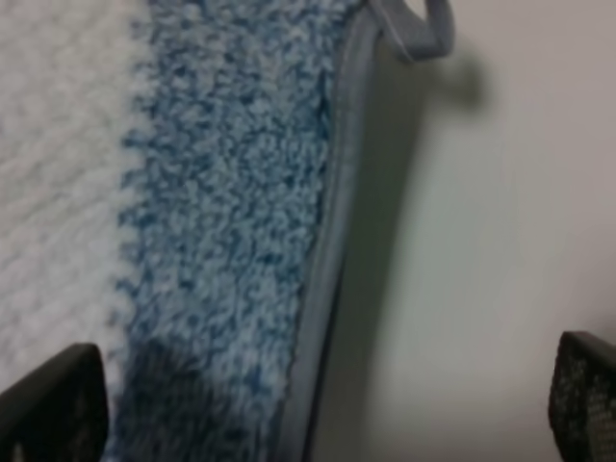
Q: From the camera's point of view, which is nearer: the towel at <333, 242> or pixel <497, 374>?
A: The towel at <333, 242>.
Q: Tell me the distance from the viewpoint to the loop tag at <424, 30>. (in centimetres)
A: Close to 12.8 centimetres.
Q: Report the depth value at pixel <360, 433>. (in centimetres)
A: The camera is 16.8 centimetres from pixel <360, 433>.
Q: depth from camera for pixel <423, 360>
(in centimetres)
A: About 16.6 centimetres.
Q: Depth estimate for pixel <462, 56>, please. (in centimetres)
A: Approximately 15.4 centimetres.
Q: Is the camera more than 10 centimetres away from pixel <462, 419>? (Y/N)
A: Y
